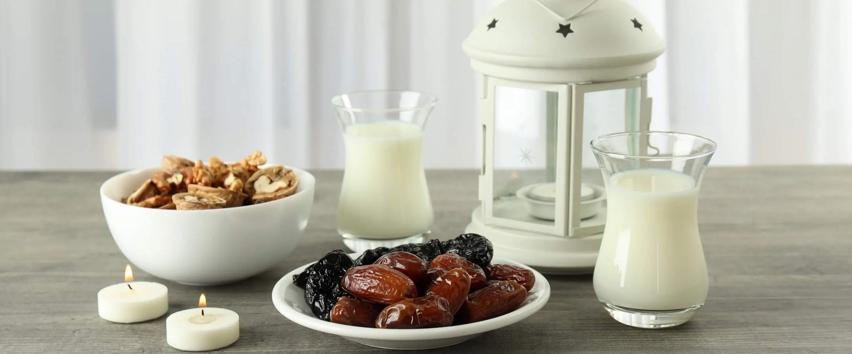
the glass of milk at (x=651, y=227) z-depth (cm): 68
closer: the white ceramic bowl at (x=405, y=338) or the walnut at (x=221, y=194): white ceramic bowl
